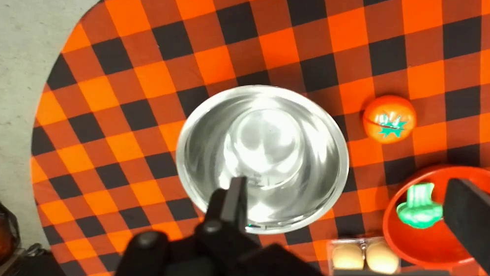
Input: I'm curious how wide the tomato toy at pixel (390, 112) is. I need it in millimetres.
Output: About 62 millimetres.
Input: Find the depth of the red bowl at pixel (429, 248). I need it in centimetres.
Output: I'd estimate 50.9 centimetres.
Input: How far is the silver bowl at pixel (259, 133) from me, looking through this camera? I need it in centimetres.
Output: About 48.0 centimetres from the camera.
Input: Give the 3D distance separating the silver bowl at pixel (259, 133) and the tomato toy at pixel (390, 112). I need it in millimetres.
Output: I'd say 168 millimetres.
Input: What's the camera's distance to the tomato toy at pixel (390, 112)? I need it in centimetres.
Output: Maybe 43.3 centimetres.
